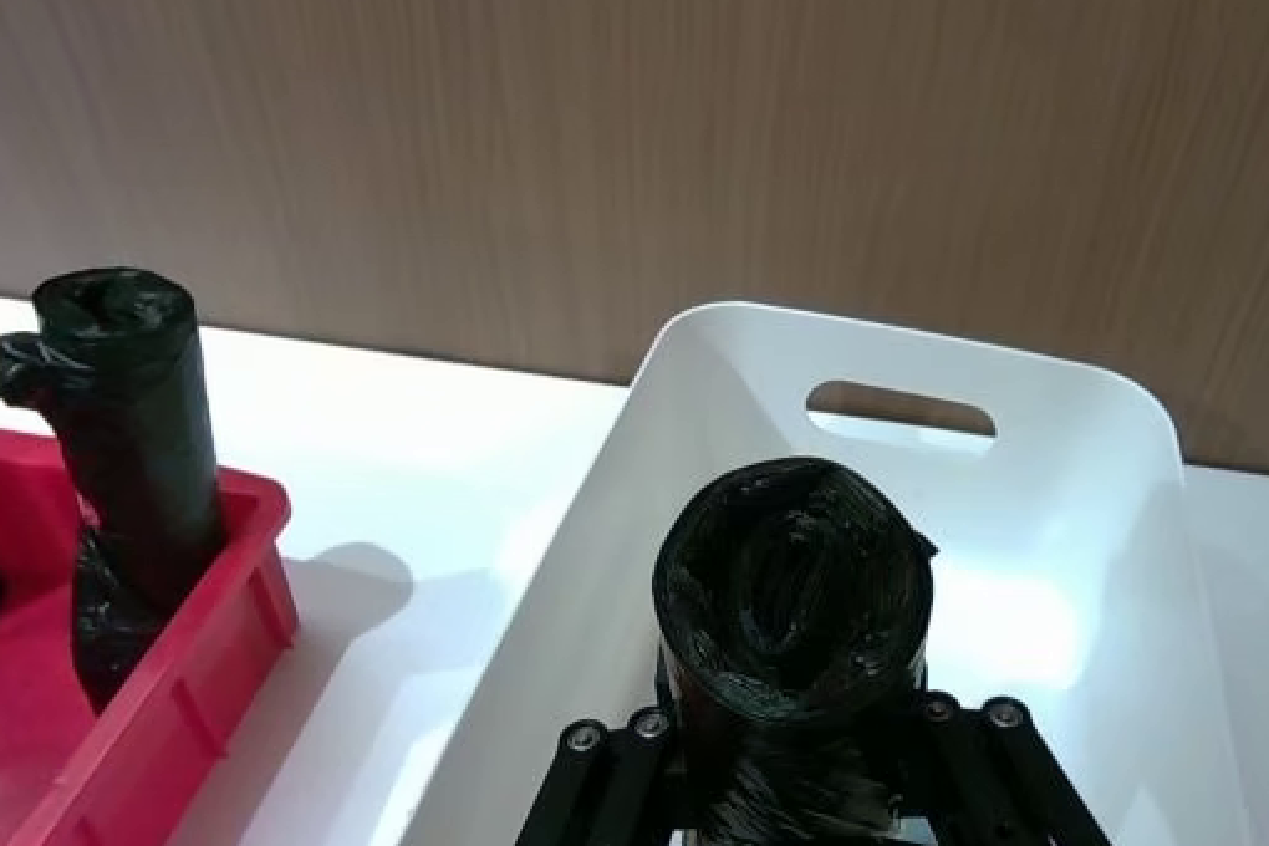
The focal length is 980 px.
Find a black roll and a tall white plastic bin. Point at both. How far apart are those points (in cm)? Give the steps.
Black roll: pixel (794, 590), depth ~ 13.5 cm
Tall white plastic bin: pixel (1071, 605), depth ~ 40.6 cm
Gap in the image plane ~ 14.6 cm
Depth gap = 40.6 - 13.5 = 27.1 cm
Straight-line distance = sqrt(gap in the image plane**2 + depth gap**2) = sqrt(14.6**2 + 27.1**2) = 30.8 cm
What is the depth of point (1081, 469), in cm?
39.2
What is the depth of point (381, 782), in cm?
35.0
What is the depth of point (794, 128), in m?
0.429
